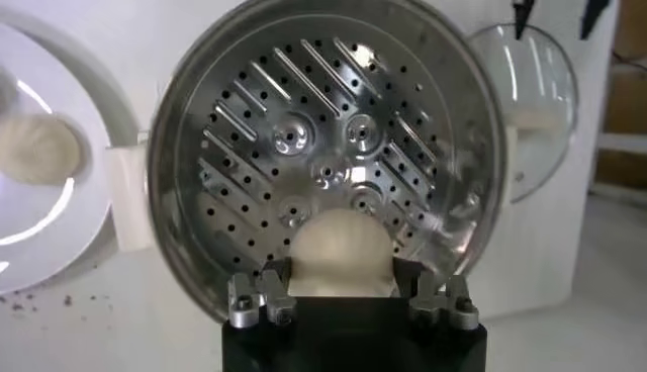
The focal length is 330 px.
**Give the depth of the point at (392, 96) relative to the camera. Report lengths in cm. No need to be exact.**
The distance between the lens and the point at (392, 96) is 33cm.

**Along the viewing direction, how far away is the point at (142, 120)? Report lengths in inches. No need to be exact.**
The distance between the lens and the point at (142, 120) is 16in.

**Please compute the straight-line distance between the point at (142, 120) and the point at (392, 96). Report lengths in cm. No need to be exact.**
From the point at (142, 120) to the point at (392, 96) it is 30cm.

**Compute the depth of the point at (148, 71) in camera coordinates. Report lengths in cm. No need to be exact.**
The depth of the point at (148, 71) is 40cm.

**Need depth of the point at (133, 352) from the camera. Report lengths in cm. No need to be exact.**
Relative to the camera, the point at (133, 352) sits at a depth of 47cm.

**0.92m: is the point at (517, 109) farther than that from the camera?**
No

